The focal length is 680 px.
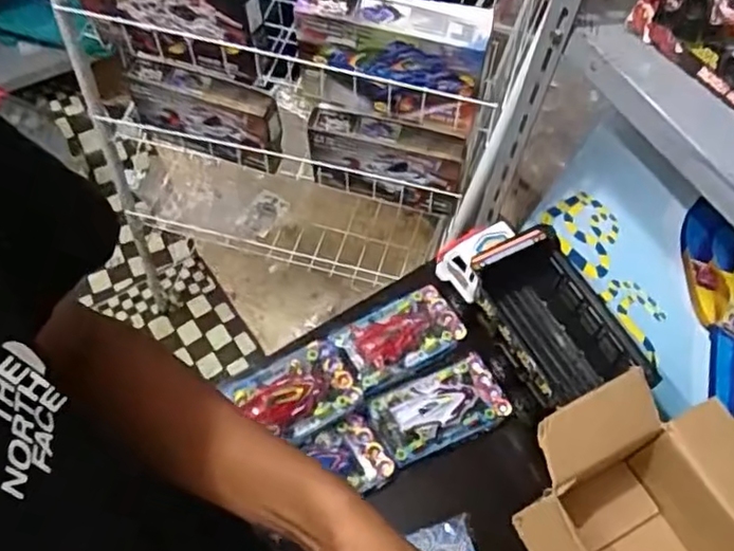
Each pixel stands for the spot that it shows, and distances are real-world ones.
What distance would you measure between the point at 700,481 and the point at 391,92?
598 mm

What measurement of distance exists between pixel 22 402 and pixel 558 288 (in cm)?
71.4

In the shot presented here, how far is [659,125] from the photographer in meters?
0.634

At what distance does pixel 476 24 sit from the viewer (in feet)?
2.634

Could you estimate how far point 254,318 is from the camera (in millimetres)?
1852

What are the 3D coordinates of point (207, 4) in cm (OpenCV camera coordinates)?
(-19.6, -33.5, 86.9)

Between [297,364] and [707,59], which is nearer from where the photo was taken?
[707,59]

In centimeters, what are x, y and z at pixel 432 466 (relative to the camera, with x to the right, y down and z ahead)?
(8.8, 25.9, 91.1)

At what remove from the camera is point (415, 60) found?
2.741 feet

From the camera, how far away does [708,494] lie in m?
0.734

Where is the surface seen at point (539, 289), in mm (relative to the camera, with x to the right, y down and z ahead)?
(229, 18, 892)

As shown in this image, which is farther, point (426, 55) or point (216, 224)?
point (216, 224)

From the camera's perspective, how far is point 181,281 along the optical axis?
1.861 meters

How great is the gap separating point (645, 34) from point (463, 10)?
9.45 inches

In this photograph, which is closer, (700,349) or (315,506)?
(315,506)

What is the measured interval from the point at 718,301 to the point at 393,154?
0.488 metres

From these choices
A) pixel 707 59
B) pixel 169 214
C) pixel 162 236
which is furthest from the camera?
pixel 162 236

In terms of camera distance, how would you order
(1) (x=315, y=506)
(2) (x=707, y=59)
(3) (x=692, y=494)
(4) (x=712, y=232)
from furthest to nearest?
(4) (x=712, y=232)
(3) (x=692, y=494)
(2) (x=707, y=59)
(1) (x=315, y=506)

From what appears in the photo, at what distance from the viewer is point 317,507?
0.417 m

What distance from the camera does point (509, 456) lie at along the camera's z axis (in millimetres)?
893

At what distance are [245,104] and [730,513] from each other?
83.4 cm

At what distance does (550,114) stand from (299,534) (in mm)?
1214

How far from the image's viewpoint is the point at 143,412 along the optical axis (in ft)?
1.449
